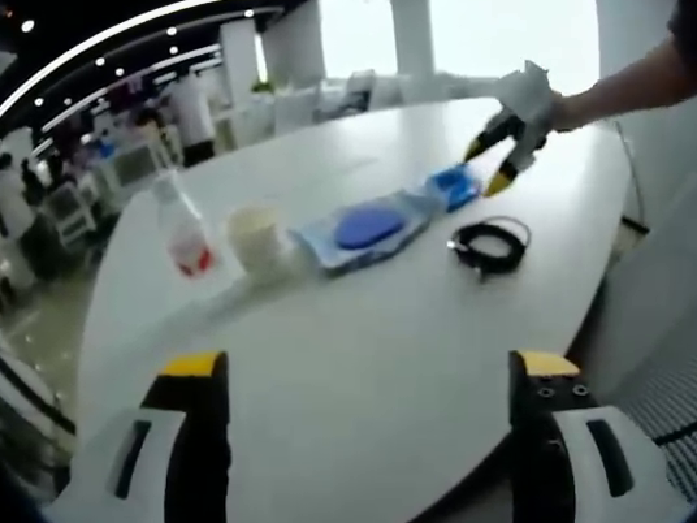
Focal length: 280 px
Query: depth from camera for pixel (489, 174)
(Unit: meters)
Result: 0.532 m
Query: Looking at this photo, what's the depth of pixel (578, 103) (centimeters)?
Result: 22.2 cm
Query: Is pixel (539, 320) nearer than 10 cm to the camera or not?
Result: no
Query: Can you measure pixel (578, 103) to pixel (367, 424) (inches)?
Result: 17.5 in
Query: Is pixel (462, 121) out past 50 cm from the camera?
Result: yes
